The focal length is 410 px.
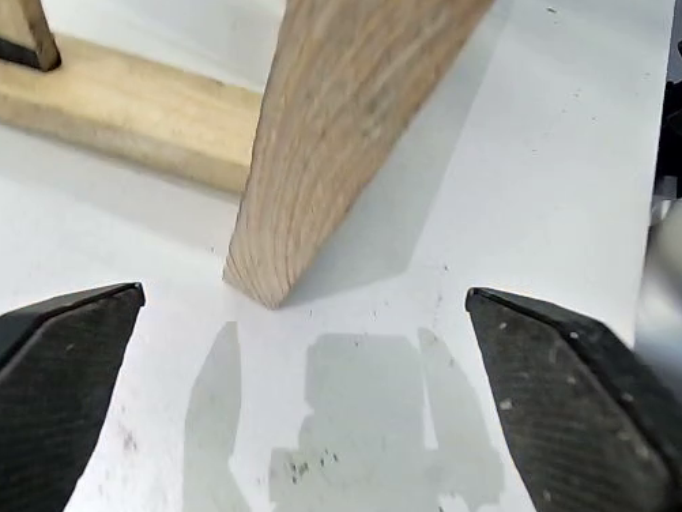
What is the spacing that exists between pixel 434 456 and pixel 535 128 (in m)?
0.188

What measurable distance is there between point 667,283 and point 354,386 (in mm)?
183

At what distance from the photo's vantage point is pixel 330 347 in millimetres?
154

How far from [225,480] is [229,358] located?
39 mm

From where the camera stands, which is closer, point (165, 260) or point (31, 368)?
point (31, 368)

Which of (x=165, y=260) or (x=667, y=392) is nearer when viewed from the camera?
(x=667, y=392)

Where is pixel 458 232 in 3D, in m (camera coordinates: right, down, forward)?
(0.054, -0.011, 0.194)

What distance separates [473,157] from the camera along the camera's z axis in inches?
8.65

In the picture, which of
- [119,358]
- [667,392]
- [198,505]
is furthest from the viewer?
[198,505]

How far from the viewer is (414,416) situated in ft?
0.492

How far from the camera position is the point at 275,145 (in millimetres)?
96

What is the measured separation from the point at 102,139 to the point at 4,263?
58 millimetres

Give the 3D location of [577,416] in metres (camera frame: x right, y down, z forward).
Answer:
(0.035, 0.024, 0.063)

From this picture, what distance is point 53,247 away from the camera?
144mm

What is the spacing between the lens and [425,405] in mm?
153

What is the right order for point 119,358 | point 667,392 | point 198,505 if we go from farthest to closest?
1. point 198,505
2. point 119,358
3. point 667,392

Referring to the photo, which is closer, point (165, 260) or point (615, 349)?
point (615, 349)

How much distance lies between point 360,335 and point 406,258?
0.042 m

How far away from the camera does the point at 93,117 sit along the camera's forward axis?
6.14 inches

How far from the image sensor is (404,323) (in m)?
0.166

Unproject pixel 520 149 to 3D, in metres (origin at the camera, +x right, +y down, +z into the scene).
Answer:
(0.096, -0.057, 0.232)

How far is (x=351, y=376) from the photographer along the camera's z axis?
0.494ft
